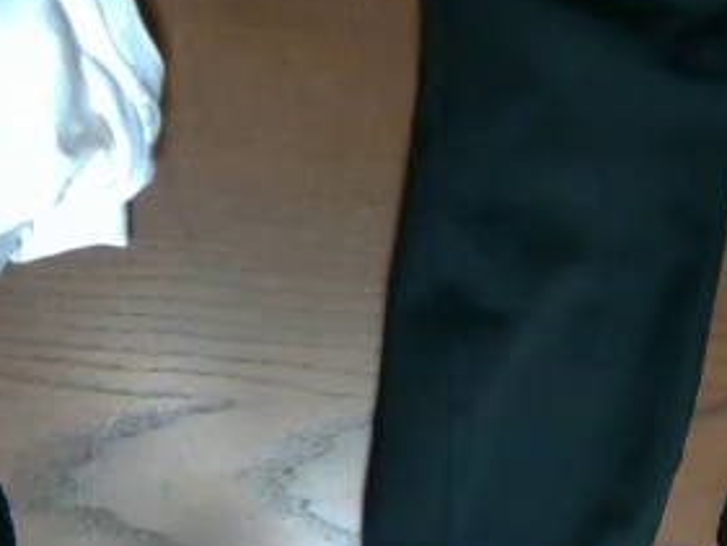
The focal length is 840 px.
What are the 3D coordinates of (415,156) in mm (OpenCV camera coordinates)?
(20, -46, 332)

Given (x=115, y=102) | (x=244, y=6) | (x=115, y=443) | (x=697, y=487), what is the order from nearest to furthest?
(x=115, y=102)
(x=244, y=6)
(x=115, y=443)
(x=697, y=487)

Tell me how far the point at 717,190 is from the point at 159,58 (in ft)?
0.753

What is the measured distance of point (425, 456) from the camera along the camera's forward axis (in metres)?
0.351

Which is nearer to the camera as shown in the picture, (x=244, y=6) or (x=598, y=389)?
(x=244, y=6)

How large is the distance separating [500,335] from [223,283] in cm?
11.4

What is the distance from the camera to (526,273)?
0.342 meters

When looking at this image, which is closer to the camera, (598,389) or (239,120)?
(239,120)

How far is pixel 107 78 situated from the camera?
281 millimetres

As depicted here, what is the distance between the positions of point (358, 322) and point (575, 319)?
0.295 feet

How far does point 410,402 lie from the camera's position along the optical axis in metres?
0.347

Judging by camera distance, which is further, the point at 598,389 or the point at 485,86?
the point at 598,389

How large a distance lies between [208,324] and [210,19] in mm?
119

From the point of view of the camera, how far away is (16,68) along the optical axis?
0.262 meters

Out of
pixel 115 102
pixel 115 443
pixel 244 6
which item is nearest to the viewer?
pixel 115 102

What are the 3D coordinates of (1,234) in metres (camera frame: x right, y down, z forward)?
(-0.120, -0.013, 0.279)

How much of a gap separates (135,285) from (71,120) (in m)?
0.080

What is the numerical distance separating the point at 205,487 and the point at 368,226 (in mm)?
125

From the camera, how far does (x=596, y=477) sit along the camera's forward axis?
36.1 centimetres

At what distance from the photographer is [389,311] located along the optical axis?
1.121 feet

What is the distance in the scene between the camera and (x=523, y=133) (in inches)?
13.05

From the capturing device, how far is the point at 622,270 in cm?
34.8

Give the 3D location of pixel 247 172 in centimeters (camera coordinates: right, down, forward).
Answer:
(-4.5, -4.0, 32.7)
